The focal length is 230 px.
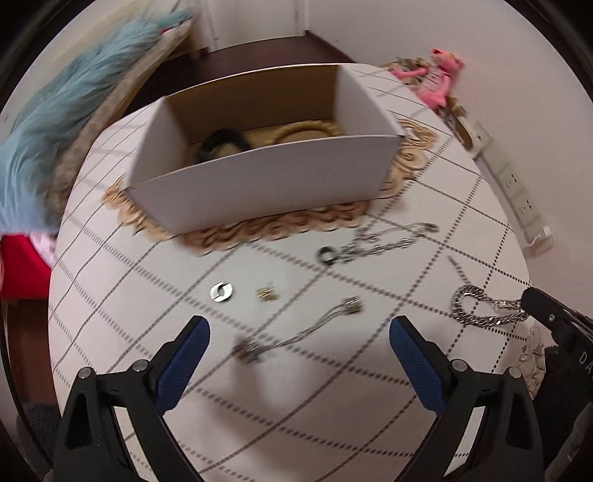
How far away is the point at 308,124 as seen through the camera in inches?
8.24

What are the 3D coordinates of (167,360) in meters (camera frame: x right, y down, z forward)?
(-0.051, 0.042, 0.070)

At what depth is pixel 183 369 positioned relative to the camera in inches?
3.05

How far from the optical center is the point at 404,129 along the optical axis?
0.724ft

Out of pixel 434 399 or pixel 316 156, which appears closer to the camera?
pixel 434 399

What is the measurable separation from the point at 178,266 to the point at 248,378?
0.102 m

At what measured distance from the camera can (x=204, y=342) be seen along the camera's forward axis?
0.339 feet

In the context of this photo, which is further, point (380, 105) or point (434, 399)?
point (380, 105)

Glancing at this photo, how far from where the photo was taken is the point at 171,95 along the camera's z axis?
5.99 inches

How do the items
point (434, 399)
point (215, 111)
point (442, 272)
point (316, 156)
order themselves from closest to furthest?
point (434, 399) < point (316, 156) < point (442, 272) < point (215, 111)

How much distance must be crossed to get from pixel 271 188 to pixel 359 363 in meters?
0.130

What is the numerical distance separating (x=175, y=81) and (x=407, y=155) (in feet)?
6.203

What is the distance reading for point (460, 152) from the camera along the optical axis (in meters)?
0.210

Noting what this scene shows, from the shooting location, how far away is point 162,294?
0.155 meters

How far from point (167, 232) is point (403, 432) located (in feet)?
0.819

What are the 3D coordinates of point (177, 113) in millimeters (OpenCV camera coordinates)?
(-121, -138, 172)

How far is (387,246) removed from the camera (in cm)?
16.5
